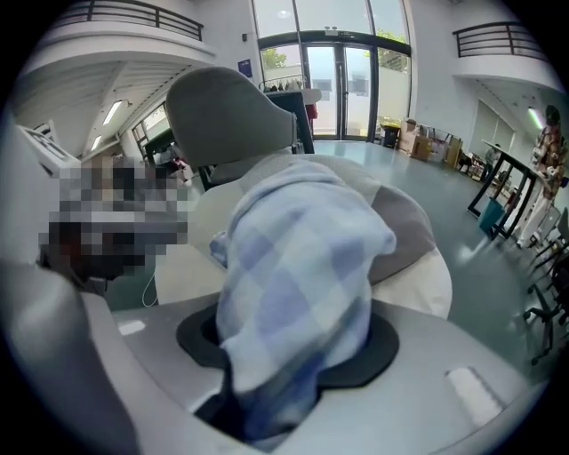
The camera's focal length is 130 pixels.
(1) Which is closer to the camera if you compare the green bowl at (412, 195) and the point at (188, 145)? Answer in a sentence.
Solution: I can't find the green bowl in this picture.
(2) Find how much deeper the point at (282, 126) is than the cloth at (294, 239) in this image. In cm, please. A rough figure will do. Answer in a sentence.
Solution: It's 28 cm farther away.
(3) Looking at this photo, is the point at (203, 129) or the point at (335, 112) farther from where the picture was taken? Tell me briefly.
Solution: The point at (335, 112), I'd say.
